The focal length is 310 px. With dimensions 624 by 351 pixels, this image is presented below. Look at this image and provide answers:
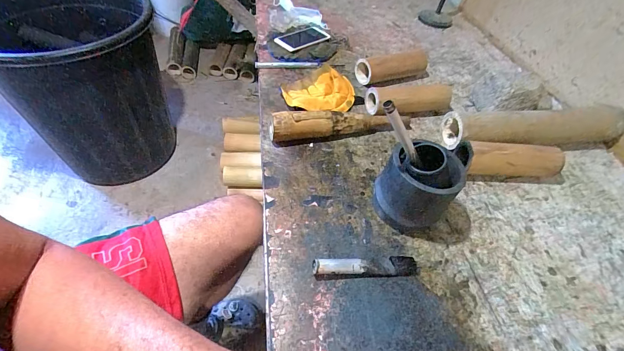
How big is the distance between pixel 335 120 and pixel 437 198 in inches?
9.00

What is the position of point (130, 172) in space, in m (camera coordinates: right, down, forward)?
(-0.622, -0.011, 1.048)

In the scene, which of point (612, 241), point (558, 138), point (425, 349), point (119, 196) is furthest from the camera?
point (119, 196)

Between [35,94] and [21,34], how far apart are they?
343 mm

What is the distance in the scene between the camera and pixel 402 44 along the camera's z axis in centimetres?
87.6

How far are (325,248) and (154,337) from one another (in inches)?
9.35

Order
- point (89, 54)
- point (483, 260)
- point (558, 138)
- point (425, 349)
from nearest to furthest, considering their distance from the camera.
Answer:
1. point (425, 349)
2. point (483, 260)
3. point (558, 138)
4. point (89, 54)

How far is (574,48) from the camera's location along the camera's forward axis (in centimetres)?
71.5

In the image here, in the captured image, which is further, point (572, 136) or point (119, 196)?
point (119, 196)

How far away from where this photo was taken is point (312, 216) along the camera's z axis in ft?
1.495

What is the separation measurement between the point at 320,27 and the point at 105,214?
0.924 metres

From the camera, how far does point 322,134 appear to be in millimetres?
552

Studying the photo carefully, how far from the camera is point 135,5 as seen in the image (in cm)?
93.0

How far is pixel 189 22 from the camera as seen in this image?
1.548 metres

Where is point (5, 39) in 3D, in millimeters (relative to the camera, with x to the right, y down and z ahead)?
(-963, -427, 960)

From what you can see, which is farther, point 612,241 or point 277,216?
point 612,241

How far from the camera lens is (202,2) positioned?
1415 mm

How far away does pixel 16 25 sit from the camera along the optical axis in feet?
3.121

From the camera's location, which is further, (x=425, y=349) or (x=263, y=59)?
(x=263, y=59)

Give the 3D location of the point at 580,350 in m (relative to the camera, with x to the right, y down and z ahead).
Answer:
(0.334, 0.217, 0.379)

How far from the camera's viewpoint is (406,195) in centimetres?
41.3

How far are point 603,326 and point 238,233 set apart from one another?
0.519 m

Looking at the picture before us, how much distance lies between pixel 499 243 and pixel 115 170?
3.583 ft
